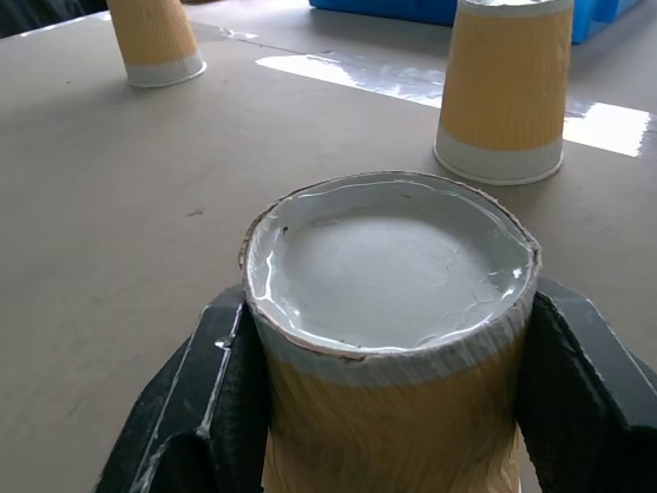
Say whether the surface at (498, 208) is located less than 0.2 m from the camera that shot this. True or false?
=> True.
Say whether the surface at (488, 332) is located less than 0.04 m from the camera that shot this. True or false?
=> False.
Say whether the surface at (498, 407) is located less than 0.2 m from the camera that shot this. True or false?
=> True.
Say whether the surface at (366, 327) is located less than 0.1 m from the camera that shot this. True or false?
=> True.
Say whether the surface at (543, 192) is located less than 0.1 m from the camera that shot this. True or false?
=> False.
